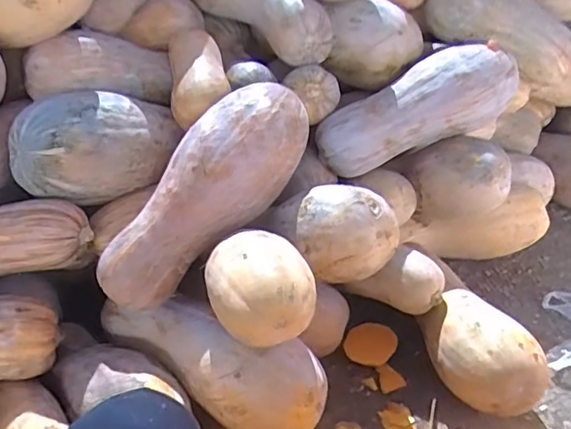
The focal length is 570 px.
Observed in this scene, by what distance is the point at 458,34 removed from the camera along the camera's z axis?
1.271m

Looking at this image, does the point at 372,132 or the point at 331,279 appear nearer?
the point at 331,279

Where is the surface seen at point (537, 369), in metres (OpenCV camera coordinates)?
(0.385, 0.237, 0.865)

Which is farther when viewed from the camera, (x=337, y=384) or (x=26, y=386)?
(x=337, y=384)

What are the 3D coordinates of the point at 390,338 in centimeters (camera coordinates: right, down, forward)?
(19.3, 22.7, 104.3)

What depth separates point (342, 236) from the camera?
869 millimetres

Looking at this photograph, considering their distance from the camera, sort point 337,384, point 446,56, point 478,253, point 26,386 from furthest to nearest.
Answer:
point 478,253
point 446,56
point 337,384
point 26,386

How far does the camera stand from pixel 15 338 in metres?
0.833

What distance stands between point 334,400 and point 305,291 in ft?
1.049

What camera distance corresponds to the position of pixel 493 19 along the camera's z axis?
1215 mm

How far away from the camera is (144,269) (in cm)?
87.0

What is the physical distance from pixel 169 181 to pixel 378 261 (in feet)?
1.165

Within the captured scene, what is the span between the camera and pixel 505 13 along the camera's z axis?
1201mm

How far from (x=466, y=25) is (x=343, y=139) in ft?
1.374

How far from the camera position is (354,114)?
3.653ft

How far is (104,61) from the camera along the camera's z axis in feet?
3.339

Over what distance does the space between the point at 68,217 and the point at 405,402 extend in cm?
66.4

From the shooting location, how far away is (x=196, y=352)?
2.916ft

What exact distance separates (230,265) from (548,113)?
3.746ft

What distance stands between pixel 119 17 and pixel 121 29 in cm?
2.7

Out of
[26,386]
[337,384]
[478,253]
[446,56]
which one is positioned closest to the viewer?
[26,386]

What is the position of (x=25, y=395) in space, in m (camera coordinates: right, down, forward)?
(-0.388, 0.270, 0.846)

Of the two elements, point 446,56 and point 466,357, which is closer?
point 466,357
